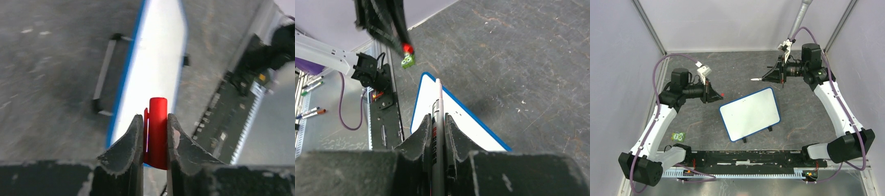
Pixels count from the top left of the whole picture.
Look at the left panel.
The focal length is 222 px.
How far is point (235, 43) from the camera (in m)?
0.599
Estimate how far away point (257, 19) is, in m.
0.668
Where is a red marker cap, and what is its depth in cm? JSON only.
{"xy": [157, 131], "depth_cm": 11.1}
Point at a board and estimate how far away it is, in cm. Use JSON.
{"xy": [156, 54], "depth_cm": 31.2}
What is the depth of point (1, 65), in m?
0.317
